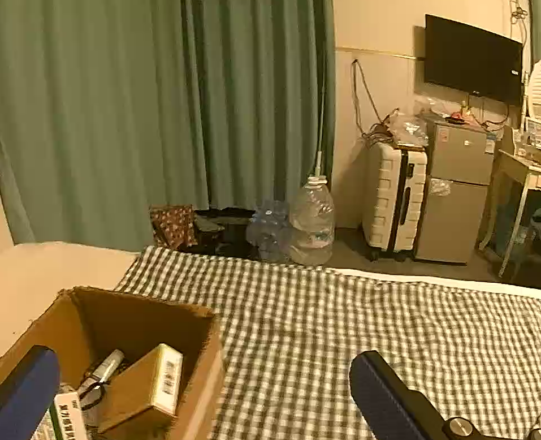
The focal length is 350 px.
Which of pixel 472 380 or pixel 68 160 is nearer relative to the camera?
pixel 472 380

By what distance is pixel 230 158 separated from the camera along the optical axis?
2278mm

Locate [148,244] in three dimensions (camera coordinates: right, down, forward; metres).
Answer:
(-0.584, 0.112, 1.603)

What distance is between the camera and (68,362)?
39.4 cm

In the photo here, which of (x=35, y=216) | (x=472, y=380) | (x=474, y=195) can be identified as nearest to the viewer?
(x=472, y=380)

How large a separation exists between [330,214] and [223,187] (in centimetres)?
86.6

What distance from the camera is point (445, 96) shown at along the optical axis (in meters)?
1.856

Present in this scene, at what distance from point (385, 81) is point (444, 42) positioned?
467mm

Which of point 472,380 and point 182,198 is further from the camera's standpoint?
point 182,198

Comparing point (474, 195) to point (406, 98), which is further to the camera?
point (406, 98)

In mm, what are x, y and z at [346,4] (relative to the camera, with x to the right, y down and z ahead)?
(505, -1276, 1769)

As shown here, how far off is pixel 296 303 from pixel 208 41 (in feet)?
6.190

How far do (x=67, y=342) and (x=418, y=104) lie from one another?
6.942 feet

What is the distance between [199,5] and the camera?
1849mm

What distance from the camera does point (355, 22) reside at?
1805 millimetres

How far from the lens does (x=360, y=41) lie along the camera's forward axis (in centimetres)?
184.5

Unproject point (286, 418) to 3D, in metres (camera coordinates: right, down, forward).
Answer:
(0.030, 0.259, 0.409)

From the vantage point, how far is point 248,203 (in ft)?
7.805

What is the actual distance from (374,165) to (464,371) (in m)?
1.505

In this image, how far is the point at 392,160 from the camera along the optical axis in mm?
1689

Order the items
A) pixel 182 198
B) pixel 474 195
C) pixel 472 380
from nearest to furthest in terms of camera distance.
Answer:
pixel 472 380 < pixel 474 195 < pixel 182 198

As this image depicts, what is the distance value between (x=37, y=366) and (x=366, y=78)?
7.057 feet

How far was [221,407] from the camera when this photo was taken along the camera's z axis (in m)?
0.421
